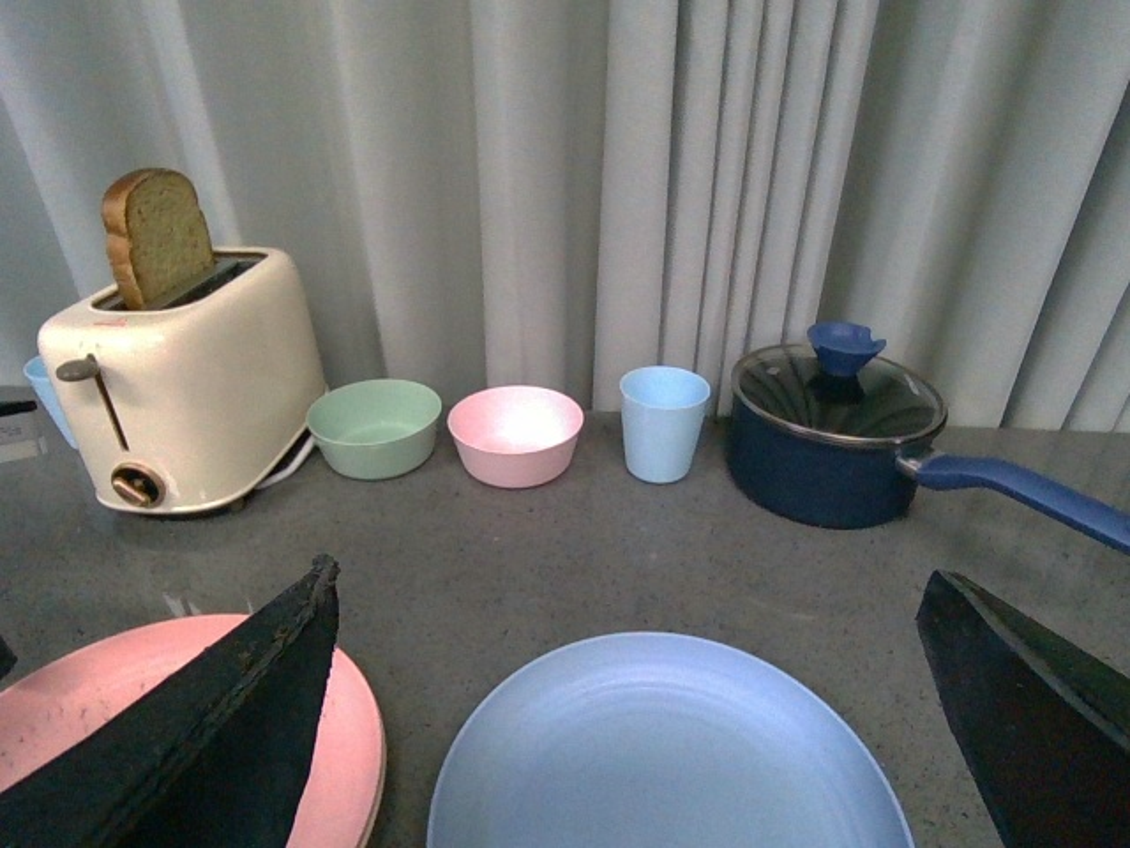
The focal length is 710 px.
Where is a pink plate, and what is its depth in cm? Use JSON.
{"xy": [48, 711], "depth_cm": 37.7}
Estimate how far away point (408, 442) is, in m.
0.602
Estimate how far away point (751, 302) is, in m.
0.669
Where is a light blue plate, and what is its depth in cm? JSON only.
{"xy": [629, 741], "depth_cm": 38.4}
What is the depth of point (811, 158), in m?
0.592
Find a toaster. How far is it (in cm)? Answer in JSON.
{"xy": [186, 396], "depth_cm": 50.5}
